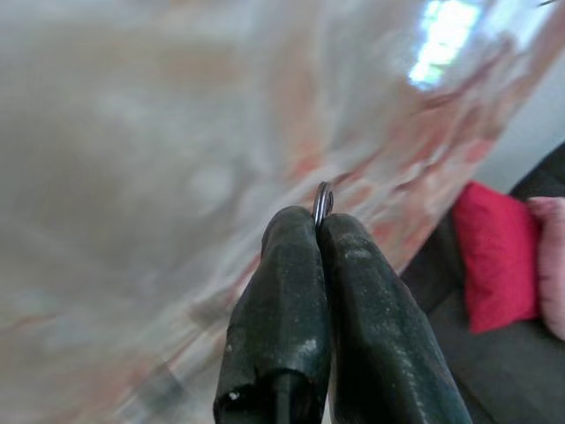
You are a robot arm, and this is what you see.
1. Estimate the camera's range to the spot at 536,234. In metres, please.
~0.879 metres
2. Of the spot at 150,185 and the spot at 199,233, is the latter farther from the camera? (Y/N)
Y
3. Camera-to-spot at 221,169 range? In metres, please.
~0.145 metres
4. Distance of the spot at 184,228 from the lens? In metres, please.
~0.153 metres
